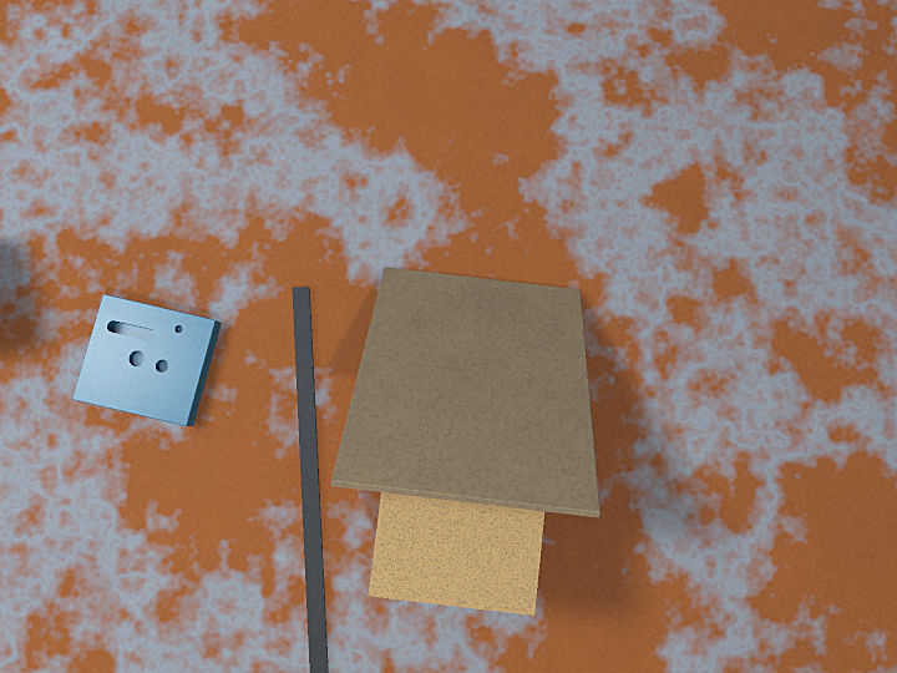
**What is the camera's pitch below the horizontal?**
83°

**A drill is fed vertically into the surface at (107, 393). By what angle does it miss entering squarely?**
0°

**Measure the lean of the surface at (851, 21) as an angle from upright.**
90°

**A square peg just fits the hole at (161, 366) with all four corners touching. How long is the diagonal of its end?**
0.009 m

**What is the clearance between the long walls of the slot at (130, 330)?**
0.009 m

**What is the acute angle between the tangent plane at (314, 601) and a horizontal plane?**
0°

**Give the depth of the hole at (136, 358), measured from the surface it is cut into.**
0.007 m

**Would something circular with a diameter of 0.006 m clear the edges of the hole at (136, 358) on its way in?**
yes

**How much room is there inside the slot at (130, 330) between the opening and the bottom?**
0.011 m

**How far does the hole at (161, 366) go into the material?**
0.007 m

